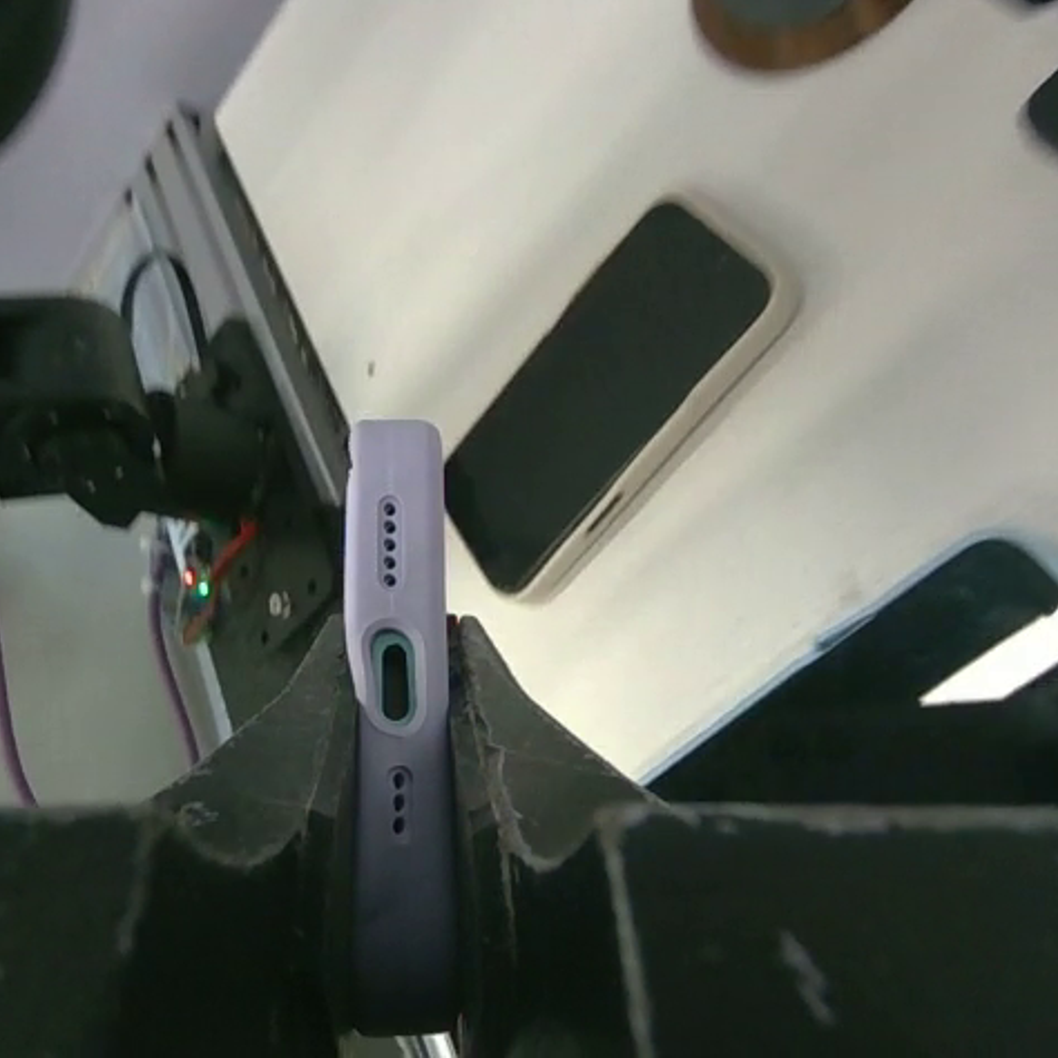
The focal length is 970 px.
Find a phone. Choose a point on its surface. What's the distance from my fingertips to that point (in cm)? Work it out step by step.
Where the fingertips would meet: pixel (408, 634), depth ≈ 15.0 cm
Phone: pixel (684, 309), depth ≈ 32.4 cm
Forward = object depth - fingertip depth = 32.4 - 15.0 = 17.4 cm
Right of the fingertips ≈ 9.1 cm
Down from the fingertips ≈ -9.0 cm
Total distance = √(forward² + right² + down²) = √(17.4² + 9.1² + (-9.0)²) = 21.6 cm
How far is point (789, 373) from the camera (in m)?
0.305
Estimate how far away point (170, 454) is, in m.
0.441
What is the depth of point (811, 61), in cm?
31.8
